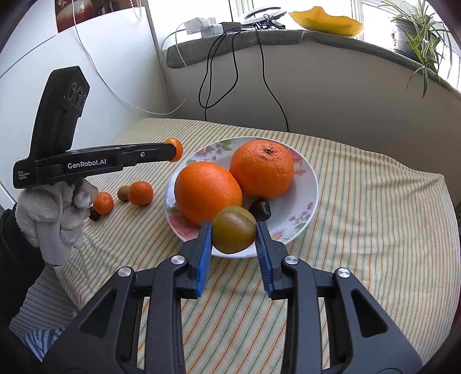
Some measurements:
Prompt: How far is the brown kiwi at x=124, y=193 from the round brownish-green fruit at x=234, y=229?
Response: Close to 21.9 cm.

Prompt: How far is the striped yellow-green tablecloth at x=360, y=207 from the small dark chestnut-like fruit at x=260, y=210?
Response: Close to 13.4 cm.

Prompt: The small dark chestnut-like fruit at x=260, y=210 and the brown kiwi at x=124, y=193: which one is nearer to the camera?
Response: The small dark chestnut-like fruit, it seems.

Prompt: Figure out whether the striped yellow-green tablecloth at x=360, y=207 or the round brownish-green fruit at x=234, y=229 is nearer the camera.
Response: The closer one is the round brownish-green fruit.

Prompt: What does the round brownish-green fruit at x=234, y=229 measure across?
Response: It measures about 2.8 cm.

